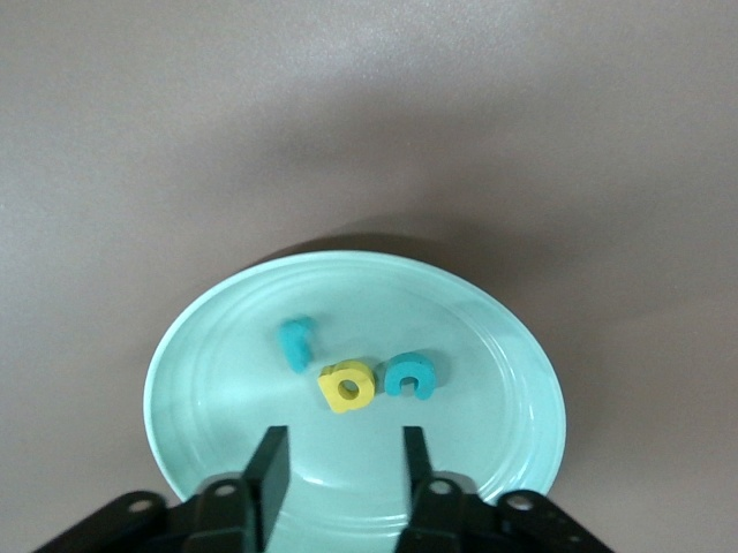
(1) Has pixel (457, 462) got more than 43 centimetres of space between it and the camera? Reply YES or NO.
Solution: NO.
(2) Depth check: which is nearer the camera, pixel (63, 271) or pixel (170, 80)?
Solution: pixel (170, 80)
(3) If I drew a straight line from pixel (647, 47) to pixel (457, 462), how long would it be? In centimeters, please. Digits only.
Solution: 20.2
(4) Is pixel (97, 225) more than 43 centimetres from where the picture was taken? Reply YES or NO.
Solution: NO.
